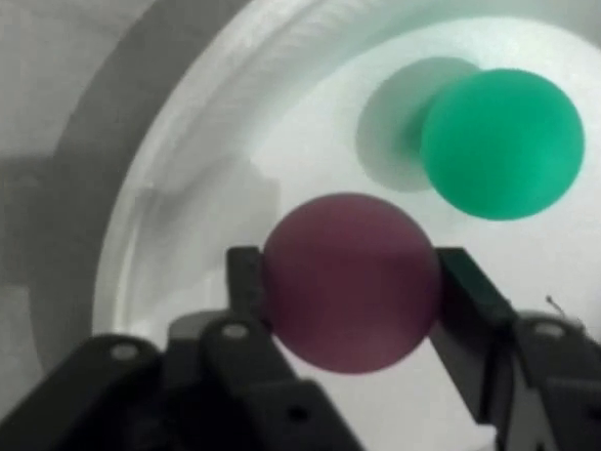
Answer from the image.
With the purple ball @ (348, 310) as the goal, is the required motion of the teal-green ball @ (503, 145) to the left or to the right in the image?
left
Is the teal-green ball @ (503, 145) too wide for the fingers, given they open to 2 centimeters? Reply YES or NO.
YES
In the image, should the teal-green ball @ (503, 145) move up or down to reach the purple ball @ (348, 310)?
down
